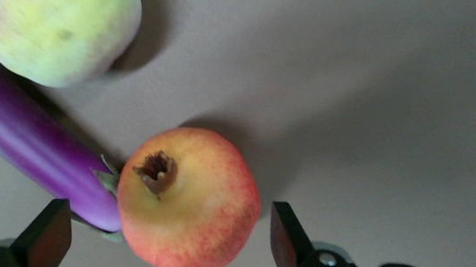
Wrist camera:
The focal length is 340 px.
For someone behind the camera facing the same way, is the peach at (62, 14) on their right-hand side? no
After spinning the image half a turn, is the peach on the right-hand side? yes
